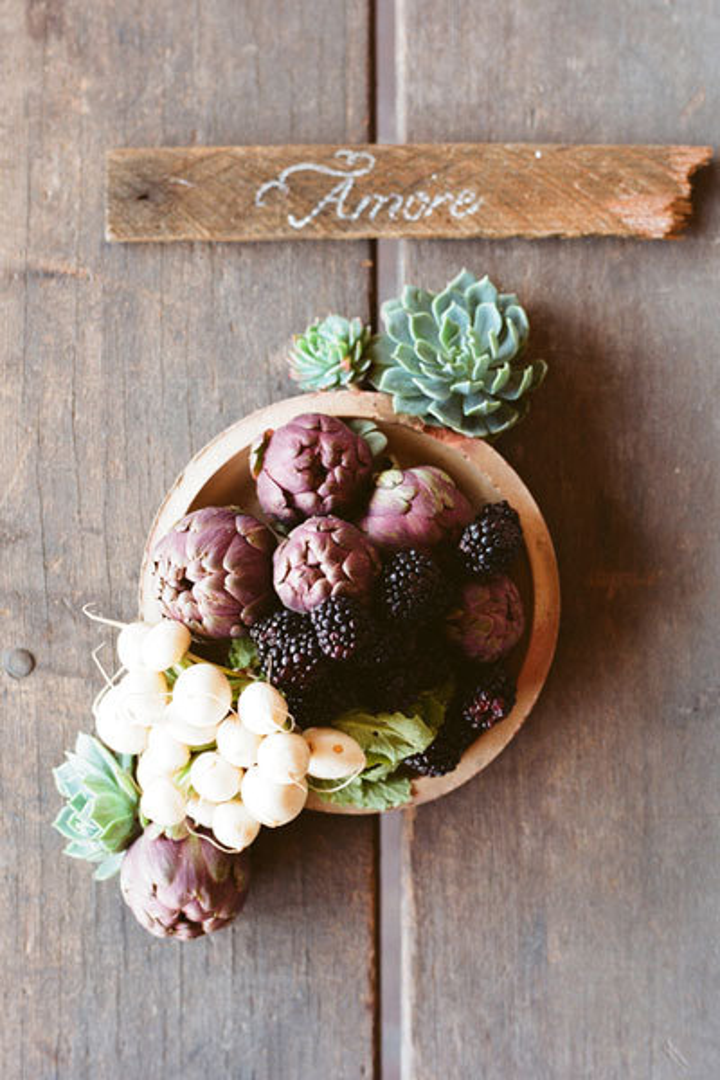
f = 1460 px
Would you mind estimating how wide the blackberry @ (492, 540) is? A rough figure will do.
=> 3 cm
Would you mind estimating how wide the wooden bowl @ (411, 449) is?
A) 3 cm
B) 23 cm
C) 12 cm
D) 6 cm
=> B)
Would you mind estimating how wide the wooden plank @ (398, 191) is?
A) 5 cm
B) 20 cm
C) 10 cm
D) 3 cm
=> A)
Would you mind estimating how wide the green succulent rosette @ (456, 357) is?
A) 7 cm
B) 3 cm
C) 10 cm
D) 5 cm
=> C)
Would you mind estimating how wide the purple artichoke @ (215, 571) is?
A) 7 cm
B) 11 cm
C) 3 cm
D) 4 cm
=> A)
